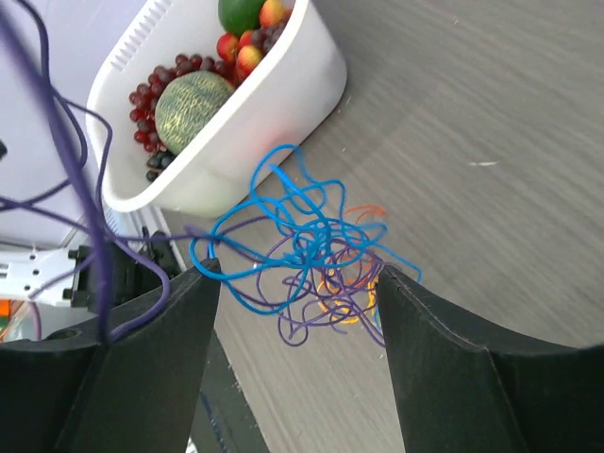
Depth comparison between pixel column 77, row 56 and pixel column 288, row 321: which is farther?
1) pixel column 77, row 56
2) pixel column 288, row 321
1

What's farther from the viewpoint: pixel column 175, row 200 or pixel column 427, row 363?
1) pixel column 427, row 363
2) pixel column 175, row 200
2

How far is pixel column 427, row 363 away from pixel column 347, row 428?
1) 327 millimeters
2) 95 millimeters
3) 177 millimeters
1

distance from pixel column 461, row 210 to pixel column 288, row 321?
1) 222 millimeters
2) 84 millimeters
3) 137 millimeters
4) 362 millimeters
1

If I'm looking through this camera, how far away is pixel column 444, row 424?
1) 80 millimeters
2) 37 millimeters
1

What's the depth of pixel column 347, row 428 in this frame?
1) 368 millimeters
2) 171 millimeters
1

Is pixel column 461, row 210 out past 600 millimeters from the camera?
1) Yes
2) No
2

